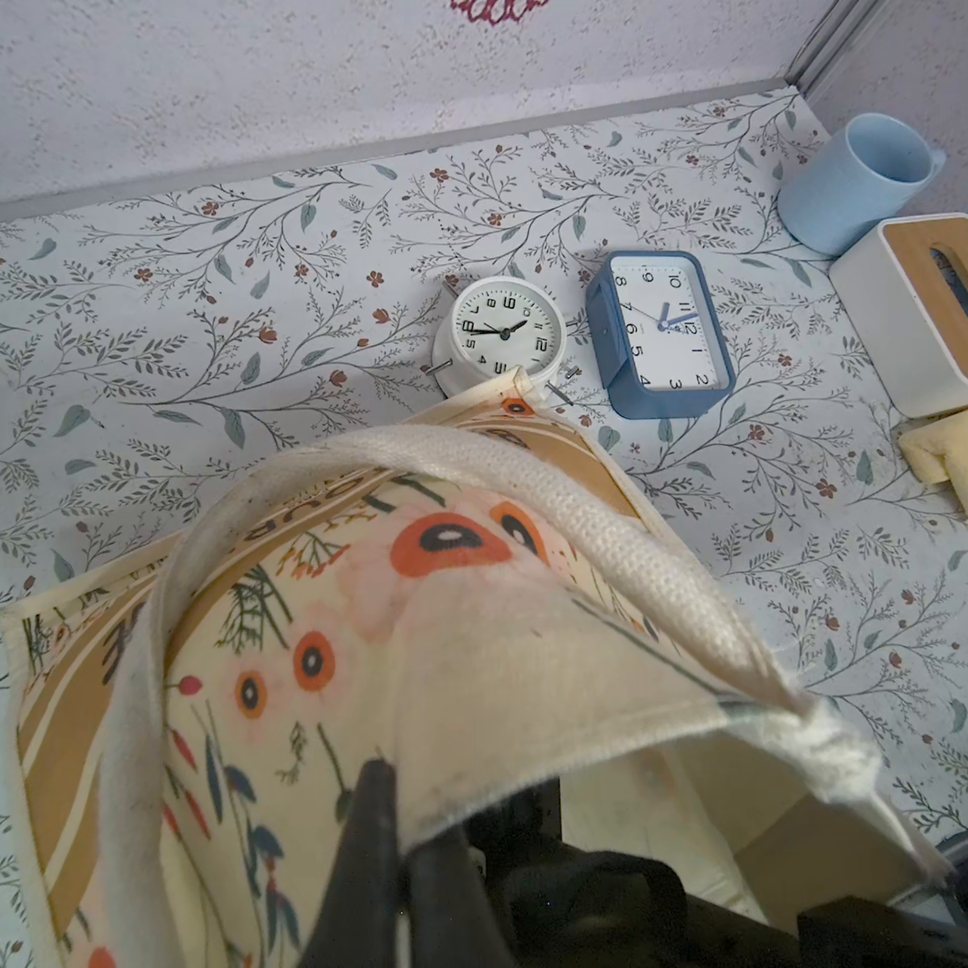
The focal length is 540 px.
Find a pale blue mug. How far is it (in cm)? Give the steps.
Location: (852, 181)
Endpoints: (823, 146), (889, 217)
Size in pixels = sqrt((889 - 823)^2 + (217 - 146)^2) = 97 px
Real size: about 9.2 cm
Distance = focal length * real size / size in pixels = 540 * 9.2 / 97 = 51.2 cm
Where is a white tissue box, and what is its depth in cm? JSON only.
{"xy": [945, 311], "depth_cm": 50.9}
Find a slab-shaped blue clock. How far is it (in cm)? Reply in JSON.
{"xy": [661, 331], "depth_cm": 48.4}
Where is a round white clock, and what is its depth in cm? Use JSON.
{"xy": [511, 331], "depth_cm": 45.0}
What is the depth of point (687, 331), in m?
0.488
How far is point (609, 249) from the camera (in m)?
0.543
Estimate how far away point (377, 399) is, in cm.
46.6
